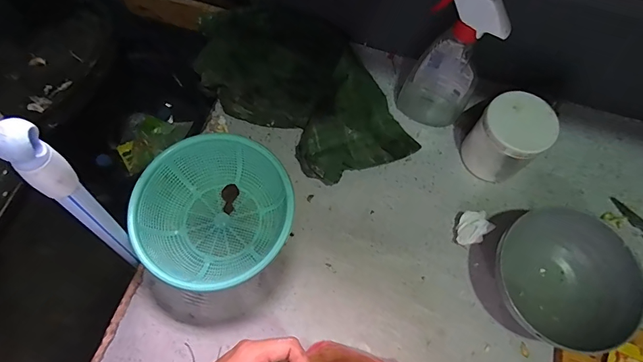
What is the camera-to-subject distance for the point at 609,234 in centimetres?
48.1

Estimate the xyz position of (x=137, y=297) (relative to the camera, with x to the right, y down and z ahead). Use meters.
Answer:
(-0.232, 0.146, 0.500)

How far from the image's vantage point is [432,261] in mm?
536

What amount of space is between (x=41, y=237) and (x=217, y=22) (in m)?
1.19

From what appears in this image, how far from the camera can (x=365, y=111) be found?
0.60 m

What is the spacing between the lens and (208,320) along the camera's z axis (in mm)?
495

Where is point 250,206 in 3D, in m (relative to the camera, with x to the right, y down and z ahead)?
(-0.097, 0.034, 0.538)

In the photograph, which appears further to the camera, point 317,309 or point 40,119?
point 40,119

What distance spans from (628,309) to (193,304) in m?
0.50

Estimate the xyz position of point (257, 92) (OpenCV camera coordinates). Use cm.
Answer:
(-9.8, -13.7, 60.7)

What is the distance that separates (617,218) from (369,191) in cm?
35.3

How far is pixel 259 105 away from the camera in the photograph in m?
0.59

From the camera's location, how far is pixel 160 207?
1.666 feet

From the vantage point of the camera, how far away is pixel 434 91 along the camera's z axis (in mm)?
603

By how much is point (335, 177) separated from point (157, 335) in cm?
30.6

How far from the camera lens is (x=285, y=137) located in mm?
591

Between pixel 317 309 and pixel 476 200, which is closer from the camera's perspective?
pixel 317 309

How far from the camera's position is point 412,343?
499 millimetres

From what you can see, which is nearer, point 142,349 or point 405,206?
point 142,349

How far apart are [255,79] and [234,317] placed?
1.159 feet

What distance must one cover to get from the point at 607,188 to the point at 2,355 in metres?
1.58
